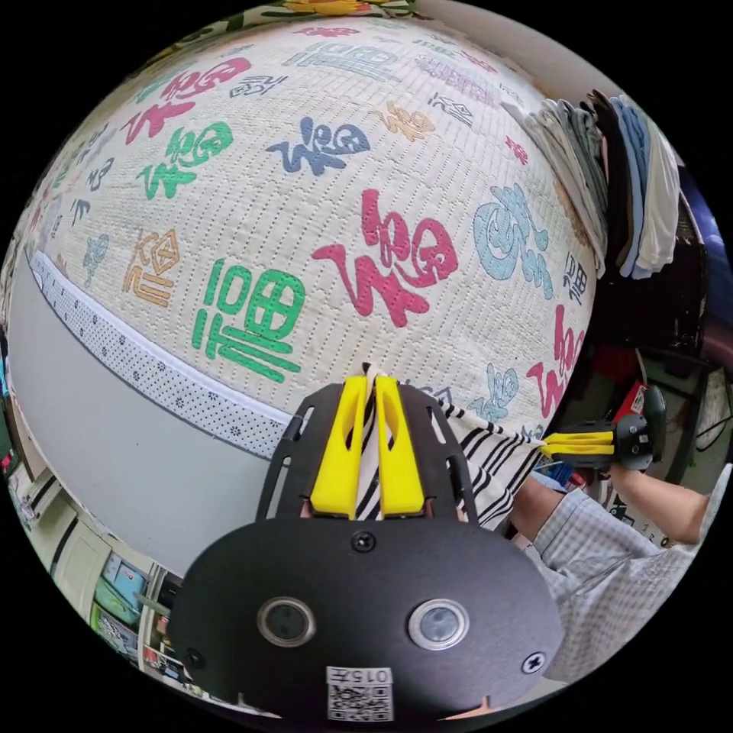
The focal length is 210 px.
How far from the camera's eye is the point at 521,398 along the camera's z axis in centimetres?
20.4

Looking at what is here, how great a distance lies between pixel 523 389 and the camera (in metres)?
0.20

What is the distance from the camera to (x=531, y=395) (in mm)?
208

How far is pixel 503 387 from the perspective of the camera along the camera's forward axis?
18.9 cm

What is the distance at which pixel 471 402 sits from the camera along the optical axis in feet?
0.59

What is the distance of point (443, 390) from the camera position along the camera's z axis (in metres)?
0.17

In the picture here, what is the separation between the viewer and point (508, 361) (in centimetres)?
18.3
